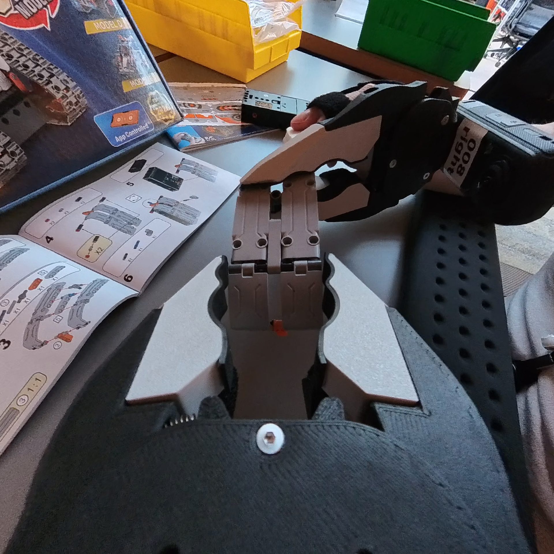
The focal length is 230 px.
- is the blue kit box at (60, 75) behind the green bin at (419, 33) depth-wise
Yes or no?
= No.
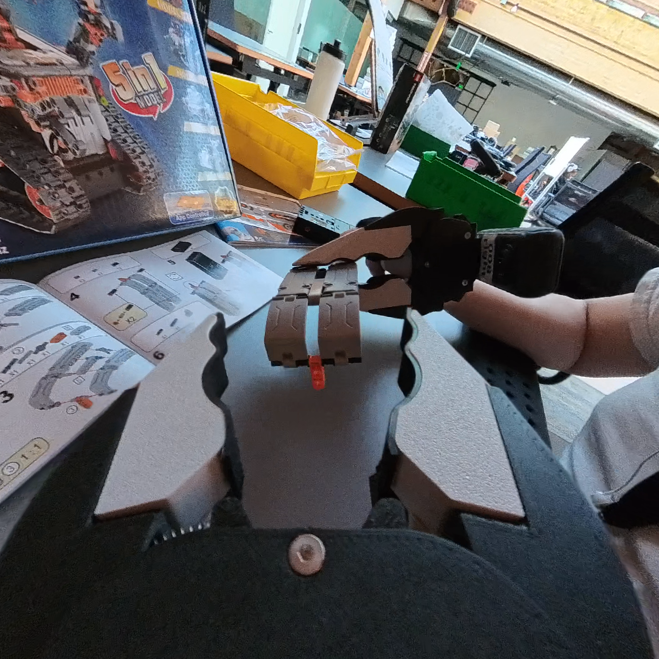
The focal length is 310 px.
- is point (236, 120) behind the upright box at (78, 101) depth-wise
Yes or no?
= Yes.
